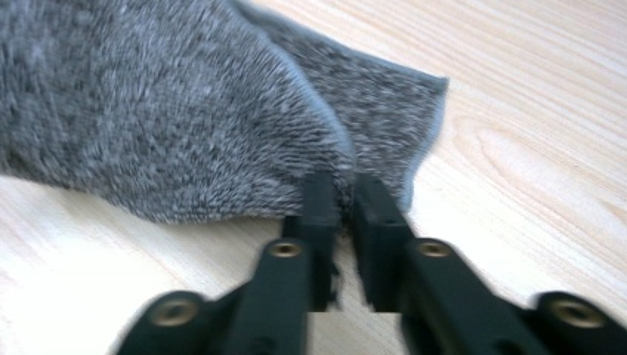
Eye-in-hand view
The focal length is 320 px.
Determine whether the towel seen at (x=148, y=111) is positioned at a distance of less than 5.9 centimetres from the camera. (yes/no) No.
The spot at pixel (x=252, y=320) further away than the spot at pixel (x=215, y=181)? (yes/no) No.
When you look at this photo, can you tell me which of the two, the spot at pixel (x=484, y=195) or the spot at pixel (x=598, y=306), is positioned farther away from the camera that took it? The spot at pixel (x=484, y=195) is the farther one.
